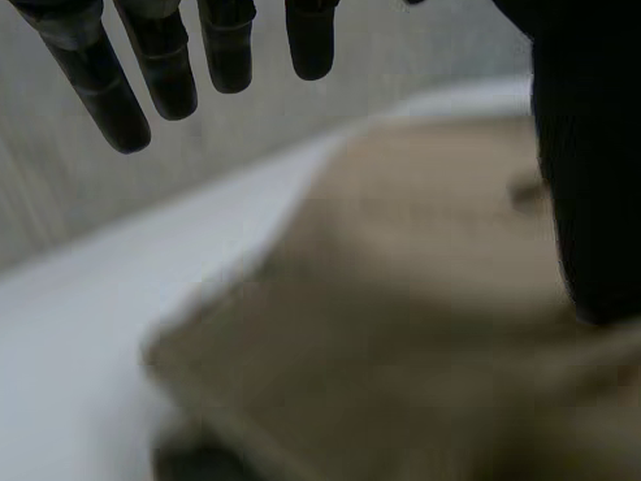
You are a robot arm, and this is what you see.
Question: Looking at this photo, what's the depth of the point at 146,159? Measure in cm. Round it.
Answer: Close to 61 cm.

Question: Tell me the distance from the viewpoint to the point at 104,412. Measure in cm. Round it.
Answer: 34 cm, roughly.

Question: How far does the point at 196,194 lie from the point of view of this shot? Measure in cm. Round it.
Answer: The point at 196,194 sits about 64 cm away.

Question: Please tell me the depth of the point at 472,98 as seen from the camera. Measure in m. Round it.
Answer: I'd say 0.82 m.

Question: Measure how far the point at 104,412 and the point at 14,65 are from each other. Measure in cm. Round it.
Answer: About 39 cm.

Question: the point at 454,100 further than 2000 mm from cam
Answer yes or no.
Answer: no

